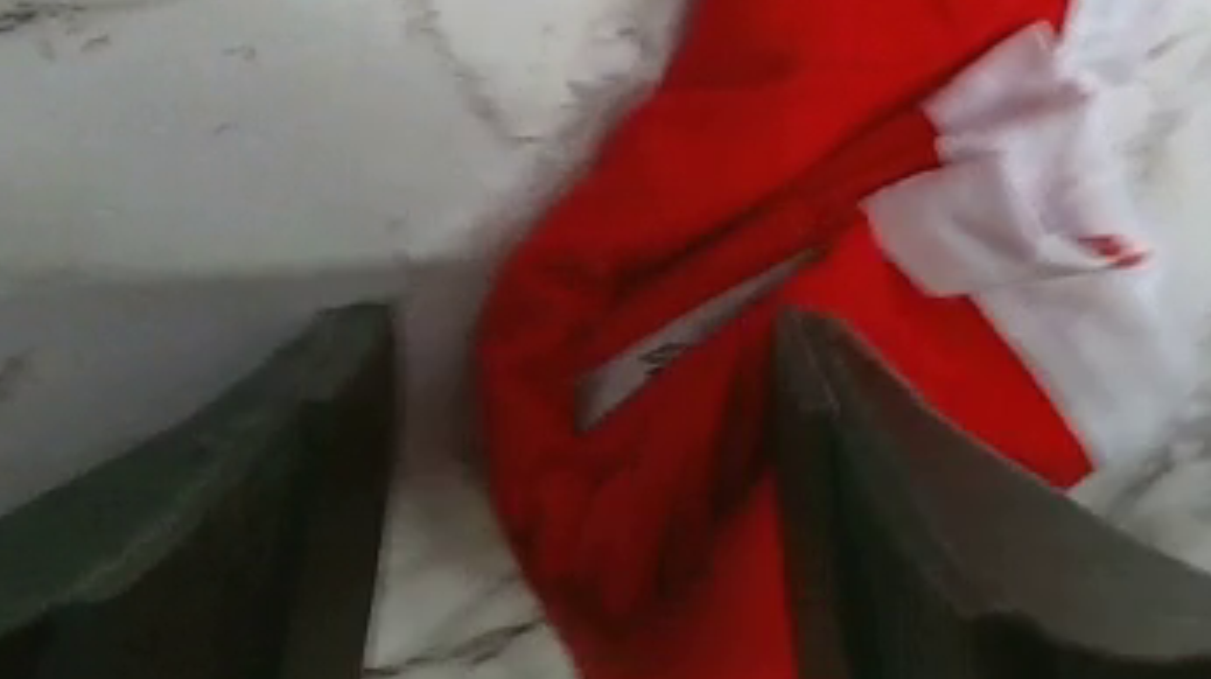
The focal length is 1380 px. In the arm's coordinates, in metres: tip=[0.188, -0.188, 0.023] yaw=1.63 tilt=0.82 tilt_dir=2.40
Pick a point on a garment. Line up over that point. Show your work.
Garment: pixel (866, 148)
Spot straight below the gripper: (530, 310)
Error right in the picture ≈ 0.040 m
Error up in the picture ≈ 0.015 m
Picture right, in the arm's axes = (cos(yaw), sin(yaw)) = (cos(1.63), sin(1.63)) = (-0.059, 0.998)
Picture up, in the arm's axes = (-sin(yaw), cos(yaw)) = (-0.998, -0.059)
Move = error right × picture right + error up × picture up = 0.040 × (-0.059, 0.998) + 0.015 × (-0.998, -0.059) = (-0.017, 0.039) m
New position = tip + move = (0.188, -0.188) + (-0.017, 0.039) = (0.171, -0.149) m
Distance to move = √((-0.017)² + 0.039²) = 0.043 m
Already lined up (within 0.02 m)? 0.043 ≥ 0.02, so no
